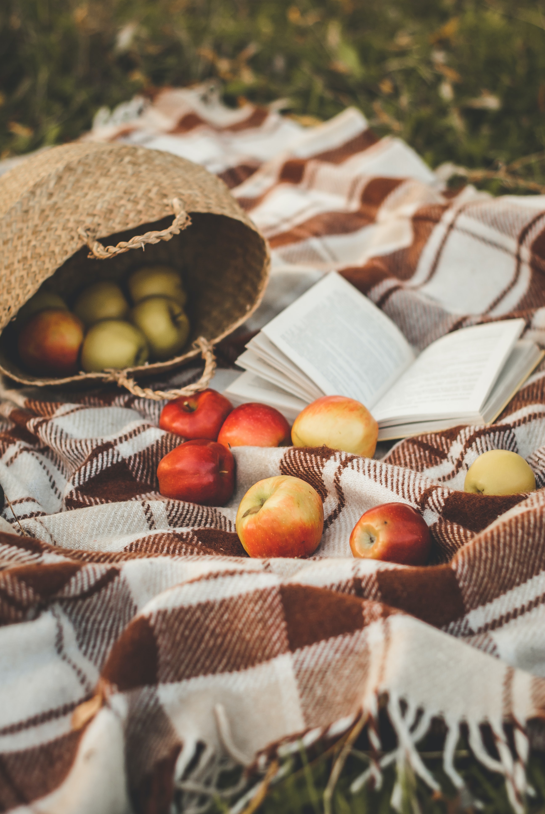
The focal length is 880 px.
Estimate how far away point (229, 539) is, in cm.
78.0
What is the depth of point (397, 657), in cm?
60.4
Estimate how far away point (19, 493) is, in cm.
82.1
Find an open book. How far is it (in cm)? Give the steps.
Location: (381, 365)
Endpoints: (247, 350), (525, 377)
Span in pixels = √((525 - 247)² + (377 - 350)²) = 279 px
Physical span ≈ 29.5 cm
Depth = focal length × physical span / span in pixels = 880 × 29.5 / 279 = 93.0 cm
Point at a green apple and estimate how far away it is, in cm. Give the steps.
Location: (499, 474)
Endpoints: (466, 475), (533, 473)
Span in pixels = √((533 - 466)² + (475 - 473)²) = 67 px
Physical span ≈ 5.9 cm
Depth = focal length × physical span / span in pixels = 880 × 5.9 / 67 = 77.5 cm
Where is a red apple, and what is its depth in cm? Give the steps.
Location: (280, 518)
Endpoints: (236, 530), (323, 506)
Span in pixels = √((323 - 236)² + (530 - 506)²) = 90 px
Physical span ≈ 7.5 cm
Depth = focal length × physical span / span in pixels = 880 × 7.5 / 90 = 73.3 cm
